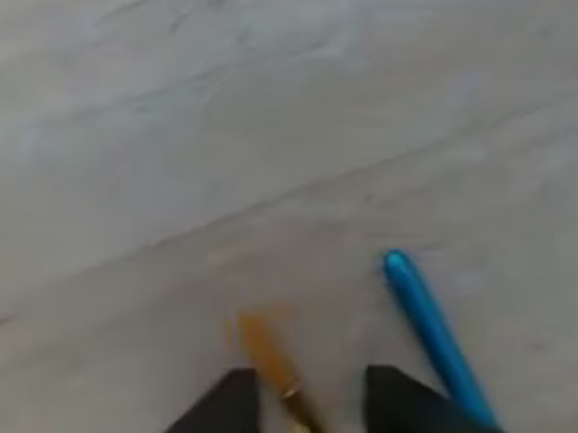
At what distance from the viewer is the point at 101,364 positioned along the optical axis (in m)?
0.118

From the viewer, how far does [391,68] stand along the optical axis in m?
0.108

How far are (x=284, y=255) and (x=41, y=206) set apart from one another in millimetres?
40

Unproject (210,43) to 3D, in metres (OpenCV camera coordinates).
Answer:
(-0.012, -0.026, 0.109)

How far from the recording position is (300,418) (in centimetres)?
11.6

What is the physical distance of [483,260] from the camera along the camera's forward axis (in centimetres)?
11.3

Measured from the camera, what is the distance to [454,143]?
0.110 meters

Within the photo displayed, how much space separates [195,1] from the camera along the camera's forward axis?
0.108 meters

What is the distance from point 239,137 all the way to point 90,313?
0.124 feet

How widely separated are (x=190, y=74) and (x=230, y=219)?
0.075ft

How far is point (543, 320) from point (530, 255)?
1.1cm

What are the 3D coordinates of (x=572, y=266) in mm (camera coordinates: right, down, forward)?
(43, 8, 113)

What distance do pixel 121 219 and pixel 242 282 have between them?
0.85 inches

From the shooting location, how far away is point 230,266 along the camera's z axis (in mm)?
114

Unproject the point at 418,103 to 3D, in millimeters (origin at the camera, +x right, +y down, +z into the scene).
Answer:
(19, -16, 109)

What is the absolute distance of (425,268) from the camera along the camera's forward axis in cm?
11.3

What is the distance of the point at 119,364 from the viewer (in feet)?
0.386
